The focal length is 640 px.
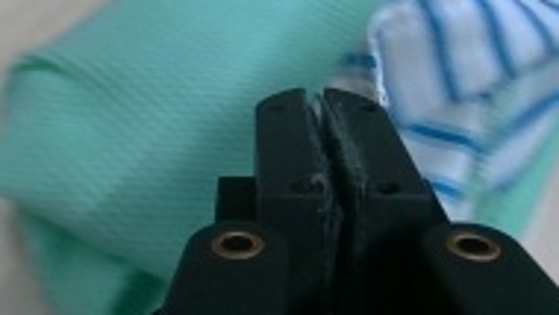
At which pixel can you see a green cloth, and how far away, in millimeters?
(225, 45), 151 millimeters

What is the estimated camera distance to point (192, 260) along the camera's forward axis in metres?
0.069

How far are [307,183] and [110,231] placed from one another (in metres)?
0.069

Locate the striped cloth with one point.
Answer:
[489,66]

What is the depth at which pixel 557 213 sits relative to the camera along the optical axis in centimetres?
19.6

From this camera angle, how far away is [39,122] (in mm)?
139

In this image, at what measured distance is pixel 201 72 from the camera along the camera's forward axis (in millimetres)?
147

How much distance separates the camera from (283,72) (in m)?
0.152

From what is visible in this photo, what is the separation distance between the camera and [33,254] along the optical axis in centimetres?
15.4

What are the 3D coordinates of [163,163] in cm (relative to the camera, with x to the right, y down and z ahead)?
(-2.5, 0.1, 13.5)

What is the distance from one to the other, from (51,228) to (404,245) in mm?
100

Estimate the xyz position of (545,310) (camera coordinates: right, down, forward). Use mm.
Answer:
(25, 14, 62)

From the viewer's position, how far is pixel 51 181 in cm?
13.6

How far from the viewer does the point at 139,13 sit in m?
0.152
